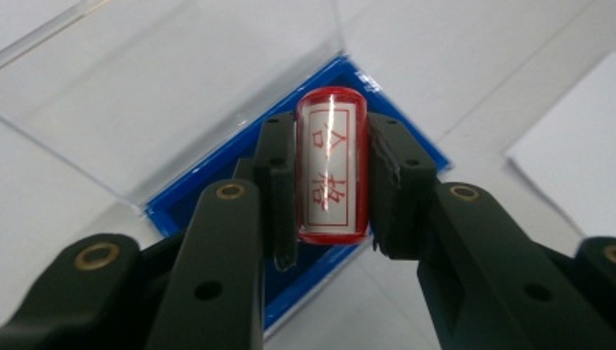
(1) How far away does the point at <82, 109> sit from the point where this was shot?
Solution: About 19.1 centimetres from the camera.
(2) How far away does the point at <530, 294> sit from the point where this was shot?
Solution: About 5.5 centimetres from the camera.
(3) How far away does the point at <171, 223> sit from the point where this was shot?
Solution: About 16.3 centimetres from the camera.
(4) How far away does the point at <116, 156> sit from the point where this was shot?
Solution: About 18.5 centimetres from the camera.
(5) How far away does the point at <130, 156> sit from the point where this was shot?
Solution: About 18.6 centimetres from the camera.
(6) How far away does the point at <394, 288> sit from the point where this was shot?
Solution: About 17.3 centimetres from the camera.
